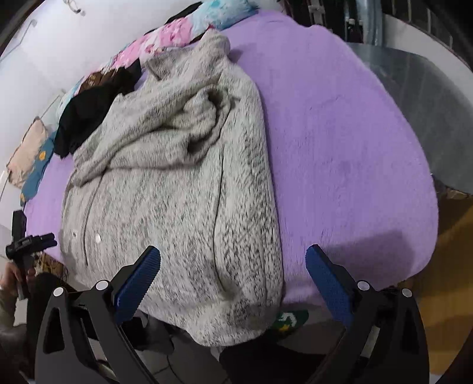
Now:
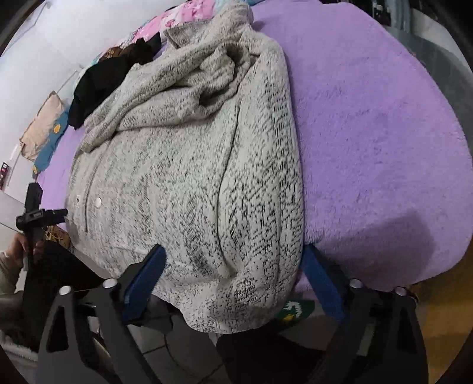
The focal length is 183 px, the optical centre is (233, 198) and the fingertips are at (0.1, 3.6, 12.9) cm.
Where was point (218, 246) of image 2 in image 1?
[217, 277]
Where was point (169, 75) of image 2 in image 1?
[155, 117]
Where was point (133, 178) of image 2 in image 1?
[132, 219]
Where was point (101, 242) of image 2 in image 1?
[103, 275]
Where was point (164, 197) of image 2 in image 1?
[166, 239]
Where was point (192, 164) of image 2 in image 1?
[186, 209]
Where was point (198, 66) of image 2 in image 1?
[182, 107]
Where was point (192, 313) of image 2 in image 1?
[198, 331]
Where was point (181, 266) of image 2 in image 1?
[186, 294]
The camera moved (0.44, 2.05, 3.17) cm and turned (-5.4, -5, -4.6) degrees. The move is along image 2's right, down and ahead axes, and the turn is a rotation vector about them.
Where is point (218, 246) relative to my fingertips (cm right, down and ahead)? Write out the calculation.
In image 1: (217, 277)
Lens distortion: too large to triangulate
Depth: about 12.1 cm
Right of the camera = (x - centre x) * depth / focal length = (218 - 233) * 12.1 / 183 = -1.0 cm
Down from the camera = (y - centre y) * depth / focal length = (246 - 198) * 12.1 / 183 = 3.2 cm
Offset = (right, down, depth) - fingertips = (-1.0, 3.2, 12.1) - (0.1, 3.6, 12.9) = (-1.1, -0.4, -0.8) cm
Between the fingers? yes
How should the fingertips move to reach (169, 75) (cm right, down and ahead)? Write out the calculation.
In image 1: (155, 117)
Lens distortion: too large to triangulate
Depth: about 20.3 cm
Right of the camera: about -9.0 cm
Down from the camera: about -17.5 cm
Offset = (right, down, depth) - fingertips = (-9.0, -17.5, 20.3) - (0.1, 3.6, 12.9) = (-9.1, -21.1, 7.4) cm
Between the fingers? no
